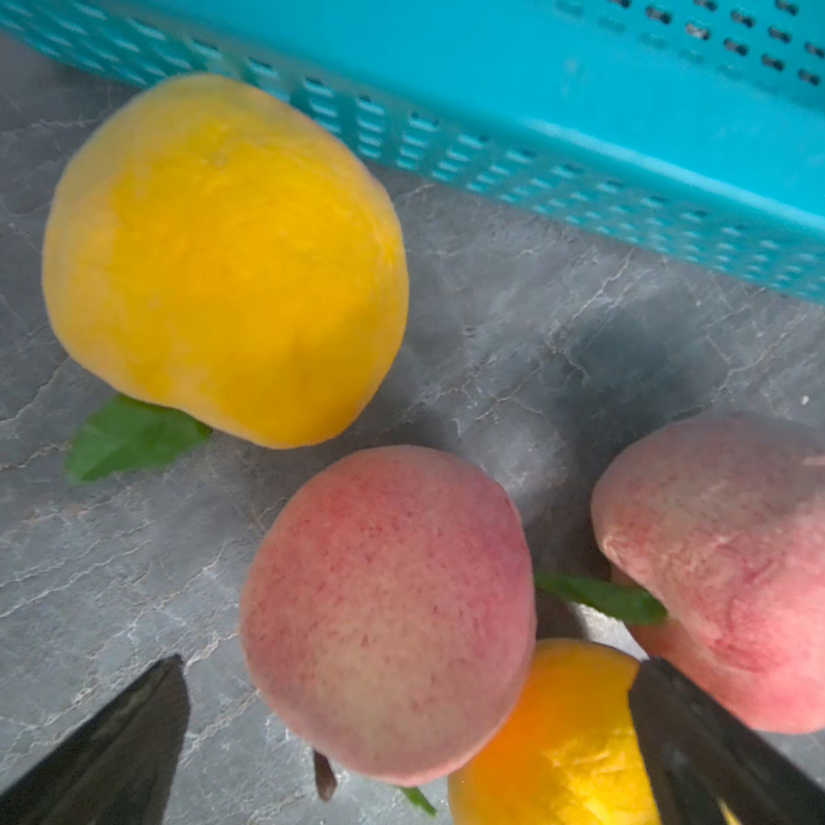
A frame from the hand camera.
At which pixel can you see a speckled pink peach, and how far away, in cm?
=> (388, 614), 9 centimetres
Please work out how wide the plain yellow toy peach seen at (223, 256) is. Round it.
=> 7 centimetres wide.
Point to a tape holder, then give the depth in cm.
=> No tape holder in view, so I can't say.
